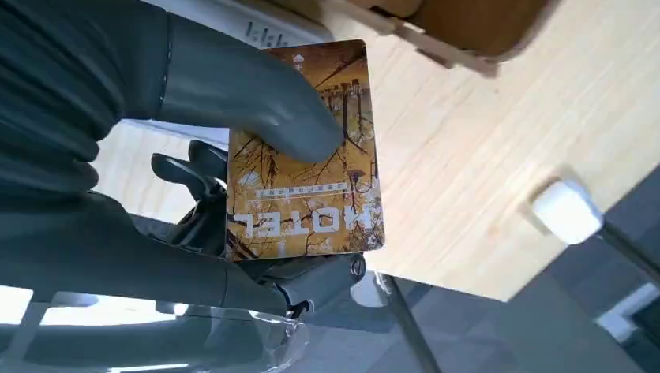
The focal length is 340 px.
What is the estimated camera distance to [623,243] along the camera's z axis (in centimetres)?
112.6

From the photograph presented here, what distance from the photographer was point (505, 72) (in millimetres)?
253

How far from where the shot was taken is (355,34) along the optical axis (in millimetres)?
201

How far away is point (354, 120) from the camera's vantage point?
4.83 inches

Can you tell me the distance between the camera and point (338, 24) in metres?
0.195

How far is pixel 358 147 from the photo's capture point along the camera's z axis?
0.120m
